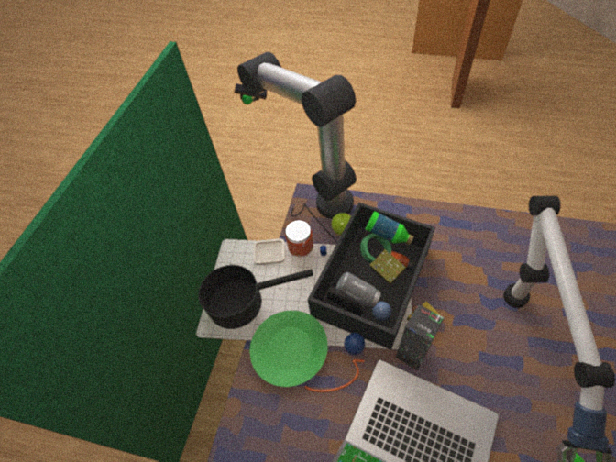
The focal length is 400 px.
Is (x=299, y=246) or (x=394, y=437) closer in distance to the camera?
(x=394, y=437)

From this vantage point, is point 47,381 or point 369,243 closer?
point 47,381

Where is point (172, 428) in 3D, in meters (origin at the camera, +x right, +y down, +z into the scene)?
(-0.484, 0.714, 1.503)

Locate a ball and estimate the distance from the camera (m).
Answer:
(381, 311), 1.157 m

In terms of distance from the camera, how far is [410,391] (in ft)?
3.50

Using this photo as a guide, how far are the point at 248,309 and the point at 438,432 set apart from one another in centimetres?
60.2

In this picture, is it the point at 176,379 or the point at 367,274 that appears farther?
the point at 176,379

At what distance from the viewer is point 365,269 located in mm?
1301

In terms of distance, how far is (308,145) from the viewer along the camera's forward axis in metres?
2.56

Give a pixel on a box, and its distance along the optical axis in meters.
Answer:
(388, 267), 1.180 meters

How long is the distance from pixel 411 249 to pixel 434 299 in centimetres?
18.8

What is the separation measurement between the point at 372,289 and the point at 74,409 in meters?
0.78

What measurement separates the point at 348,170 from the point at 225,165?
1358 millimetres

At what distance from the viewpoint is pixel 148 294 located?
1.23 meters

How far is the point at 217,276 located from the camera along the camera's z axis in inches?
49.87

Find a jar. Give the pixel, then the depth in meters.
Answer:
(358, 290), 1.103 meters

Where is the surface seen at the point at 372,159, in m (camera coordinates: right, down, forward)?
(0.400, -0.441, 2.451)

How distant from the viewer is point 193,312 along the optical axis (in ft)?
5.04

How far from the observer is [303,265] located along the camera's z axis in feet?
4.38

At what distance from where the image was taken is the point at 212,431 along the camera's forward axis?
1.65 metres
